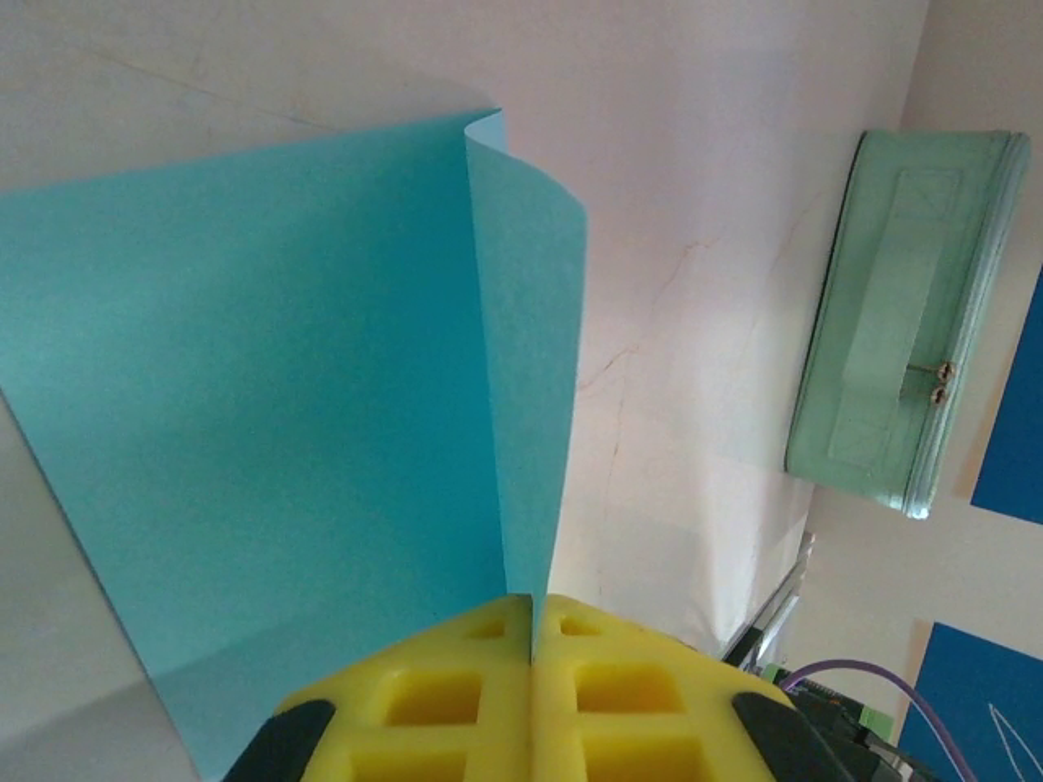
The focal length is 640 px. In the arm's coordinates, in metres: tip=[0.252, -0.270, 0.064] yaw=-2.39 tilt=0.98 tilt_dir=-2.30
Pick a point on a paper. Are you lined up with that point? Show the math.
Paper: at (243, 409)
Spot straight below the gripper: (315, 525)
Gap right in the image ≈ -0.009 m
Gap up in the image ≈ 0.027 m
Image right, in the arm's axes = (cos(yaw), sin(yaw)) = (cos(-2.39), sin(-2.39)) = (-0.731, -0.683)
Image up, in the arm's axes = (-sin(yaw), cos(yaw)) = (0.683, -0.731)
Move = gap right × image right + gap up × image up = -0.009 × (-0.731, -0.683) + 0.027 × (0.683, -0.731) = (0.025, -0.014) m
Target = tip + move = (0.252, -0.270) + (0.025, -0.014) = (0.277, -0.284) m
Distance to move = √(0.025² + (-0.014)²) = 0.029 m
Lined up (within 0.02 m)? 0.029 ≥ 0.02, so no
